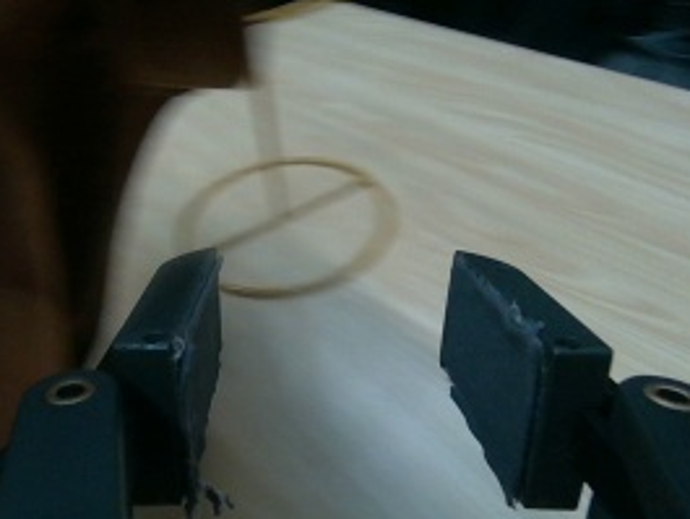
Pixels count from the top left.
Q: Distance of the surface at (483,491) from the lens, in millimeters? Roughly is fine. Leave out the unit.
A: 270
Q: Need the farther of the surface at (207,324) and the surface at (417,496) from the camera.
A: surface at (417,496)
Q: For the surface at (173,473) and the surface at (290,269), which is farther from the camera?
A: surface at (290,269)
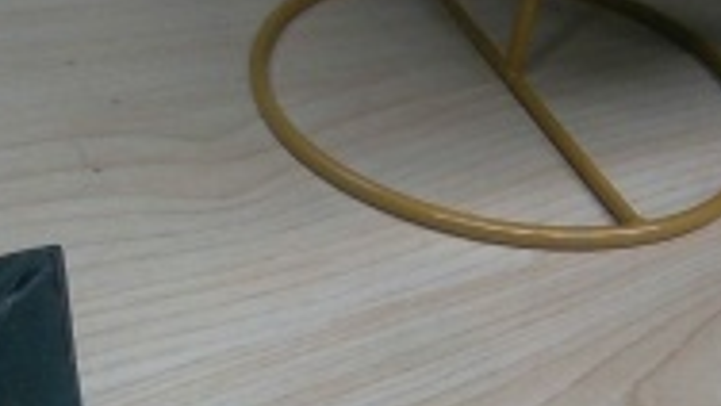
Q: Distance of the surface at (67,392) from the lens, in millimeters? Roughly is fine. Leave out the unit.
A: 85
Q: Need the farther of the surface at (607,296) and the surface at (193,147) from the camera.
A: surface at (193,147)
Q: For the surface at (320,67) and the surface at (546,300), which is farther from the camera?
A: surface at (320,67)
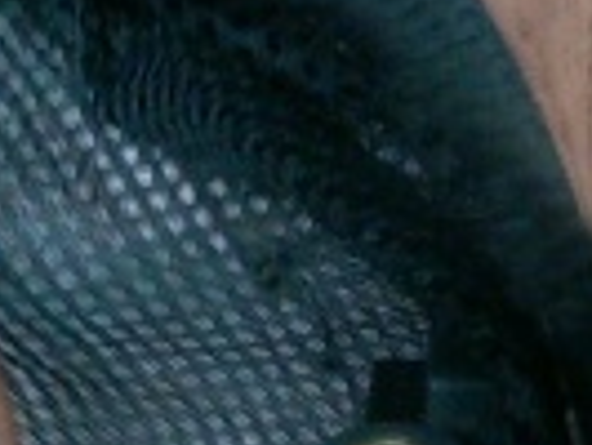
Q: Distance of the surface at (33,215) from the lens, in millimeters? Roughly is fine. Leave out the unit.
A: 120
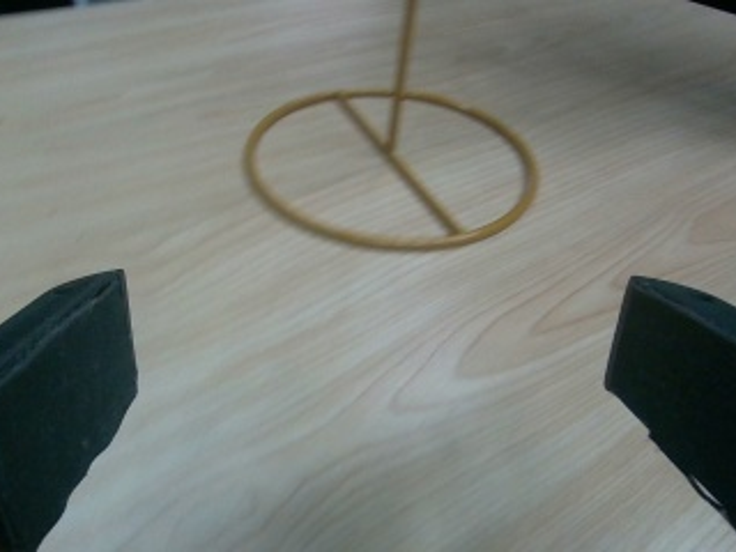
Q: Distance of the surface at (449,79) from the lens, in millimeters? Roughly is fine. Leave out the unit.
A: 368
